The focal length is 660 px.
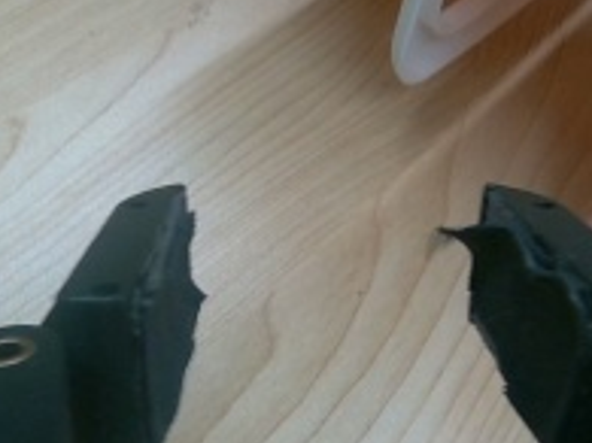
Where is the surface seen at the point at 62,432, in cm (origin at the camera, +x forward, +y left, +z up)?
(6.2, 2.3, -2.0)

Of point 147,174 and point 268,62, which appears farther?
point 268,62

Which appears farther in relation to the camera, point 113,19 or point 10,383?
point 113,19

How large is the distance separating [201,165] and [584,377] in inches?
6.14

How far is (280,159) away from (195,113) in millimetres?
33

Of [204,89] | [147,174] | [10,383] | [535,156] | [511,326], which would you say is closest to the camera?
[10,383]

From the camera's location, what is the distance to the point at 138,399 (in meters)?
0.08

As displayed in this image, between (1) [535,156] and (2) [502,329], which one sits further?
(1) [535,156]

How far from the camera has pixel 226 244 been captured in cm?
20.4

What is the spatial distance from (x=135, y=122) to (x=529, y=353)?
161 millimetres

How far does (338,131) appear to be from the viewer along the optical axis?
235mm

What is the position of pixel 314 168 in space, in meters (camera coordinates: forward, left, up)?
(0.225, -0.006, 0.018)

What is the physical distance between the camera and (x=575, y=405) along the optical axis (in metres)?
0.08

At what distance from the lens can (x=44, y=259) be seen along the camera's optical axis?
188mm

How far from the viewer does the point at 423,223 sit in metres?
0.23

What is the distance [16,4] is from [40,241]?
9.3cm

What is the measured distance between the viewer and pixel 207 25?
0.25 meters

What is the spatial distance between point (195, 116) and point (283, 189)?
39mm

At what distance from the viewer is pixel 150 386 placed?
81 mm

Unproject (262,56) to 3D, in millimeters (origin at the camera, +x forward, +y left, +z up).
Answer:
(245, 12, 61)

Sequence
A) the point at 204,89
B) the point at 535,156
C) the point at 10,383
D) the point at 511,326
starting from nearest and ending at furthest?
the point at 10,383 < the point at 511,326 < the point at 204,89 < the point at 535,156

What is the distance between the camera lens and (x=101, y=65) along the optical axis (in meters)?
0.23

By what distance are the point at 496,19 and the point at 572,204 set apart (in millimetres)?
91
